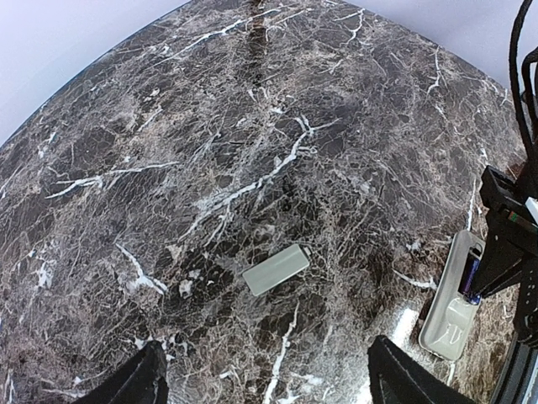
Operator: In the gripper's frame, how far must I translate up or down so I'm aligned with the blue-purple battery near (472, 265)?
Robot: Down: 60 millimeters.
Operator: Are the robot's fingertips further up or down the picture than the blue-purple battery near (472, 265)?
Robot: Down.
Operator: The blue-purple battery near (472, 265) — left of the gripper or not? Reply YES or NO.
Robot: NO.
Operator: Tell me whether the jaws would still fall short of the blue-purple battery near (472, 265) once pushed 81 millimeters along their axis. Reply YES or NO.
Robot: YES.
